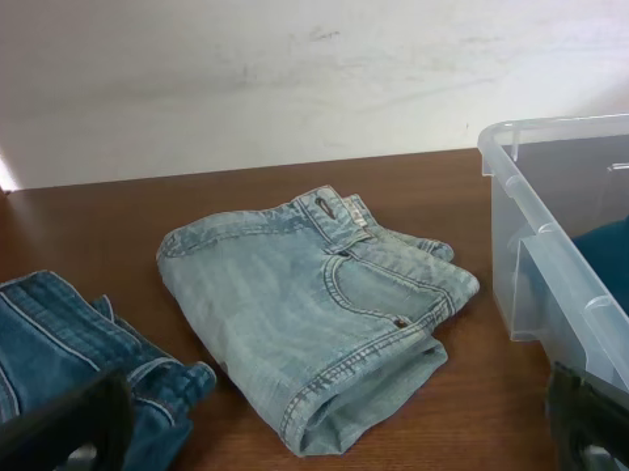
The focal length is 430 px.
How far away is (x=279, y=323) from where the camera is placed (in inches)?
11.84

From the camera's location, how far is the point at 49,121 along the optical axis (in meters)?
0.629

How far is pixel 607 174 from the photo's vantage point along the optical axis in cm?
30.5

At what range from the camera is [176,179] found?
25.23 inches

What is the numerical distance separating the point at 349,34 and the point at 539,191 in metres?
0.331

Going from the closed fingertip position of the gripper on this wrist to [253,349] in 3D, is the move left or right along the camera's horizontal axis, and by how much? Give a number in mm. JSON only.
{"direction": "left", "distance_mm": 44}

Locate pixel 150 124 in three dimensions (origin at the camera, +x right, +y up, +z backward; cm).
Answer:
(-23.2, 15.7, -61.8)

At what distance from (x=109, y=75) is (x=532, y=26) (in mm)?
550

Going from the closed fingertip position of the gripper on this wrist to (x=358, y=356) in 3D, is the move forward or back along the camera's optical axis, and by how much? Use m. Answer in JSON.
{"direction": "forward", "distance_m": 0.160}

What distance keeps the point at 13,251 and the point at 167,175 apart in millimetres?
219

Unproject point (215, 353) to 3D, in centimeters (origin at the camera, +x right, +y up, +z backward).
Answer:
(-6.8, -8.3, -30.1)

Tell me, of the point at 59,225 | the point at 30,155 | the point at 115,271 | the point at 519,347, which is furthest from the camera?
the point at 30,155

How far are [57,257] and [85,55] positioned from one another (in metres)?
0.272

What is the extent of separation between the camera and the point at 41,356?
281 millimetres

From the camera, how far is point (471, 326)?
1.056 feet

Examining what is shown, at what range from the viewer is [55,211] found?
2.002 ft

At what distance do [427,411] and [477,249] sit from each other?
0.186m

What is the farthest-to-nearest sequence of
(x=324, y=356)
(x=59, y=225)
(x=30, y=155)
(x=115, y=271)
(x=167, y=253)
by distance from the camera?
1. (x=30, y=155)
2. (x=59, y=225)
3. (x=115, y=271)
4. (x=167, y=253)
5. (x=324, y=356)

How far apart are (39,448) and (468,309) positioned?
0.318 metres

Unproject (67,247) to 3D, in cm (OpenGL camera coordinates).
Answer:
(-28.9, -1.5, -51.6)

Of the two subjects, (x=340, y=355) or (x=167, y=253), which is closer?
(x=340, y=355)

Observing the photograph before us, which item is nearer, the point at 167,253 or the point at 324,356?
the point at 324,356

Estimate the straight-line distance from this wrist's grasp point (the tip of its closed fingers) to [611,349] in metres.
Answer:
0.103

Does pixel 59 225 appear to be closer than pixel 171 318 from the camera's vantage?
No

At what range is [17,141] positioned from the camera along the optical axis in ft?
2.136

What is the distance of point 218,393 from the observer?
306mm

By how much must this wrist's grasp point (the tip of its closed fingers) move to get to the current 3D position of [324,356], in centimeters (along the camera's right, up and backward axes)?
(0.1, -3.9, -16.0)
